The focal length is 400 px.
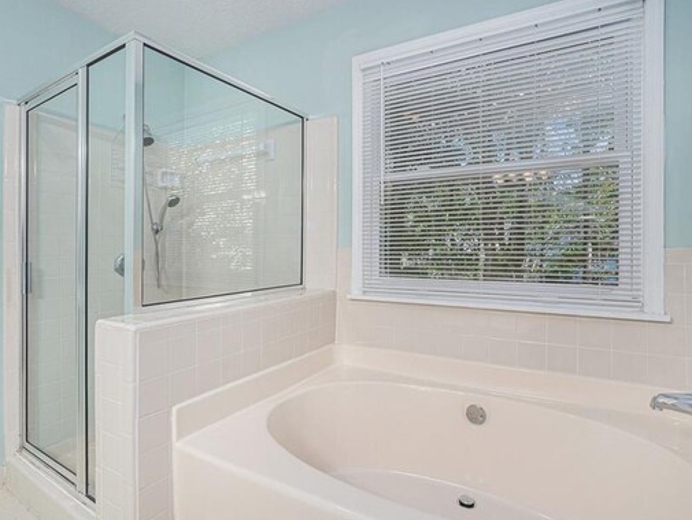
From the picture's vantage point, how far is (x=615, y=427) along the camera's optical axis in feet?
4.83

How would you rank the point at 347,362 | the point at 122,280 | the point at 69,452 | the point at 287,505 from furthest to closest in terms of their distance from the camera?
the point at 347,362 → the point at 69,452 → the point at 122,280 → the point at 287,505

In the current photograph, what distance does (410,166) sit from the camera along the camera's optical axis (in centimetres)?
199

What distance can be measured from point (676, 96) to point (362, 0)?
1.48 m

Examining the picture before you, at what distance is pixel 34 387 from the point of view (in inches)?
73.7

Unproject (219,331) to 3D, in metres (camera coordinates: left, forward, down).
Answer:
(0.47, 1.43, 0.26)

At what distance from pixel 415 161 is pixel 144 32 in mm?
1899

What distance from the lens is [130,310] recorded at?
1315 millimetres

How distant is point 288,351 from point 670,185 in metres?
1.63

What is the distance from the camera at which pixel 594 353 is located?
1.66m

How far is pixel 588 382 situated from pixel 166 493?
5.33 ft

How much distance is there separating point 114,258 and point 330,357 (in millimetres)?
1152

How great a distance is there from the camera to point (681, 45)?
1507 millimetres

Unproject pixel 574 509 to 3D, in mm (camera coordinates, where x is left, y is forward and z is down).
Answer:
(-813, 1498, 892)

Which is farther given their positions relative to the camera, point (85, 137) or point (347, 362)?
point (347, 362)

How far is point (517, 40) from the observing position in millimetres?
1759

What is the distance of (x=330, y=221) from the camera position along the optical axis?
216cm

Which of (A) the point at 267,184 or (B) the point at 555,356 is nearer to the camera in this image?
(B) the point at 555,356

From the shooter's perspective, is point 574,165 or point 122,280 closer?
point 122,280

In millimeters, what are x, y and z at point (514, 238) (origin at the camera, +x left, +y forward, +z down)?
(-726, 1776, -97)

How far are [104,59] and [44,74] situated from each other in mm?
897

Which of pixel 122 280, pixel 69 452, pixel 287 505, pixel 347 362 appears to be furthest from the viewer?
pixel 347 362

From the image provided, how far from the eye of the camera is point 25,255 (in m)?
1.87
